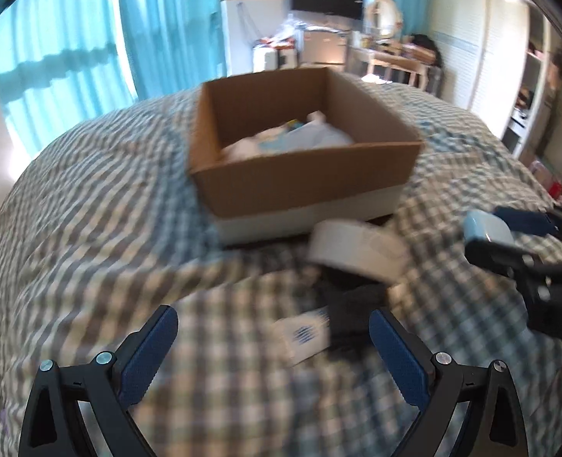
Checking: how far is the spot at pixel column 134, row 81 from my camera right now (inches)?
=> 61.2
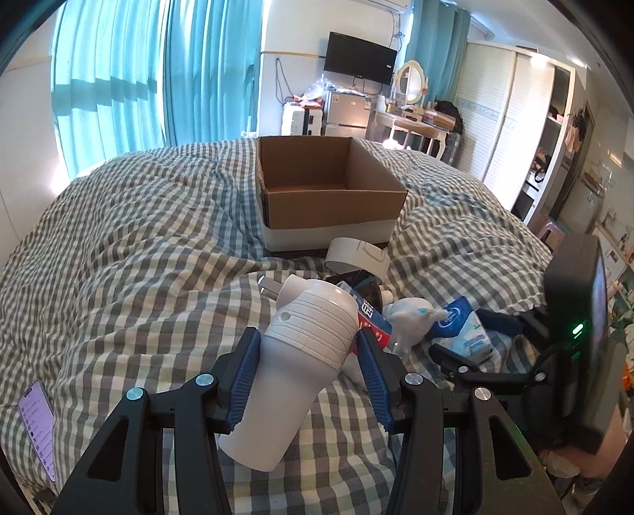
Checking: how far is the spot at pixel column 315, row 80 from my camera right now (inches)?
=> 69.4
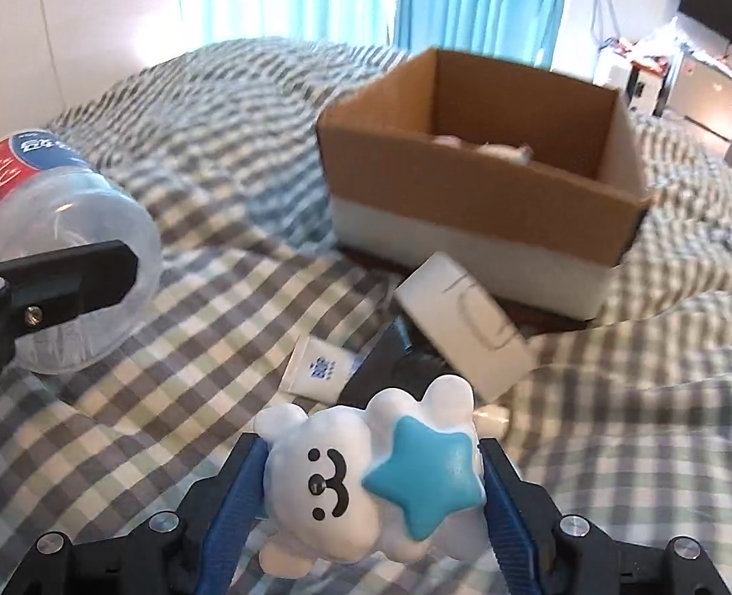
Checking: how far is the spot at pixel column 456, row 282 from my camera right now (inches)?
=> 7.0
